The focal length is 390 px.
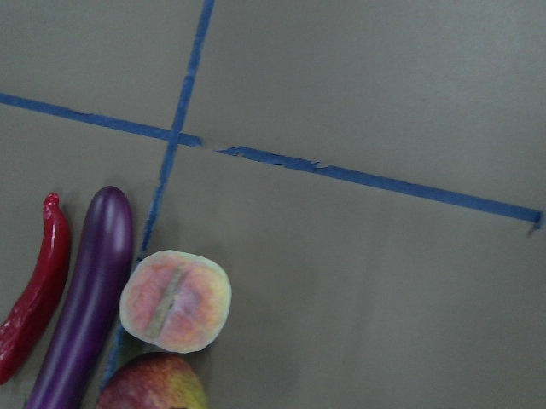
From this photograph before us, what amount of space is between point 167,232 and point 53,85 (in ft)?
0.609

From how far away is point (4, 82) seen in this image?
387 millimetres

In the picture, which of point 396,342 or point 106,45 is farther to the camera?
point 106,45

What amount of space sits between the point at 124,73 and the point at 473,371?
0.389 meters

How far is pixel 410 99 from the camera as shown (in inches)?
12.90

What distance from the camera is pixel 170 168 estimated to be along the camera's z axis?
352 mm

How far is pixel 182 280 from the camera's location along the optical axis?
0.908 feet

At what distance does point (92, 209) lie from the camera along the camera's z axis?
325 millimetres

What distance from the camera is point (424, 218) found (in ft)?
1.036

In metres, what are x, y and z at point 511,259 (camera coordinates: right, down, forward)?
(0.183, 0.043, 0.303)

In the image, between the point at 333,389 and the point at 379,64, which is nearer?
the point at 333,389

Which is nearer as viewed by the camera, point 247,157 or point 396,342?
point 396,342

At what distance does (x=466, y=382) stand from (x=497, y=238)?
11.2 cm

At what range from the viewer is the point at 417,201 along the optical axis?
318 mm

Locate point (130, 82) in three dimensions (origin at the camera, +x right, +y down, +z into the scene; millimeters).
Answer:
(-134, -113, 367)

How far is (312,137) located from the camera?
0.336m

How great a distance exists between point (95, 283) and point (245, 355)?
13.4 centimetres

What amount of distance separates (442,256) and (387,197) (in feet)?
0.206

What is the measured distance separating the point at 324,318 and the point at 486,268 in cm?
13.1

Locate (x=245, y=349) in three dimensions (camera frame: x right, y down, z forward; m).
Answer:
(-0.024, 0.121, 0.325)

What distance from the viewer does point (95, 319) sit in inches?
12.38

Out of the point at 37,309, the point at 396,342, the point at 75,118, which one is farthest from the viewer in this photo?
the point at 75,118

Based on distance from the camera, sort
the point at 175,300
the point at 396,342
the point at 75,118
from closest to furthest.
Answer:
1. the point at 175,300
2. the point at 396,342
3. the point at 75,118
